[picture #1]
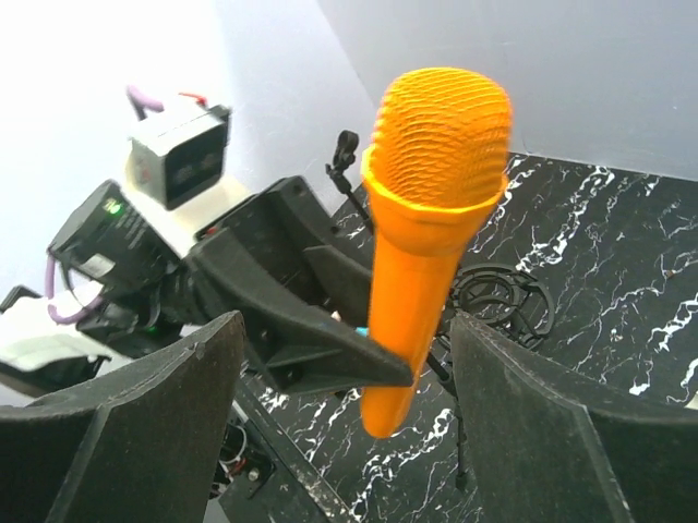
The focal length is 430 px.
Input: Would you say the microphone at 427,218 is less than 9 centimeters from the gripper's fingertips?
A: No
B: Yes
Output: B
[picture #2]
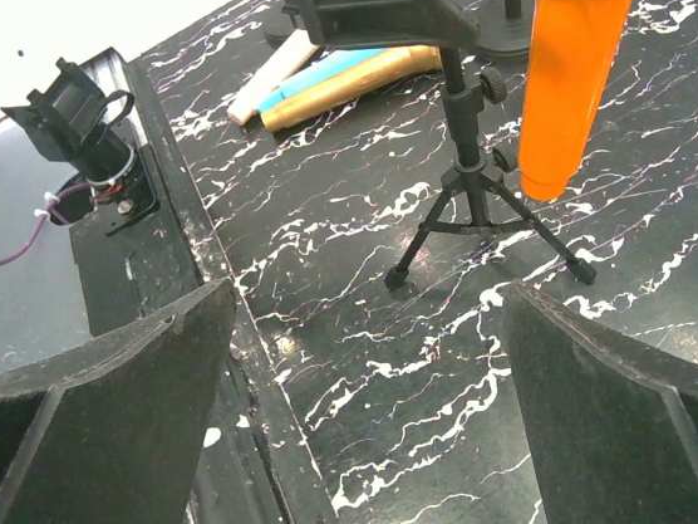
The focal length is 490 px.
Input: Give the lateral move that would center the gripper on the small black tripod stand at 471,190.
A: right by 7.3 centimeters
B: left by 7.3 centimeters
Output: A
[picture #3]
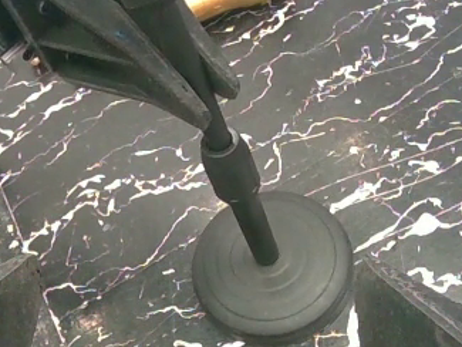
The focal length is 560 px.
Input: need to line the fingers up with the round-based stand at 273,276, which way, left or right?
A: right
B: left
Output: A
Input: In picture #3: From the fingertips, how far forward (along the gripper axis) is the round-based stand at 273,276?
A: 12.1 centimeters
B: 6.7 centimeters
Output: A
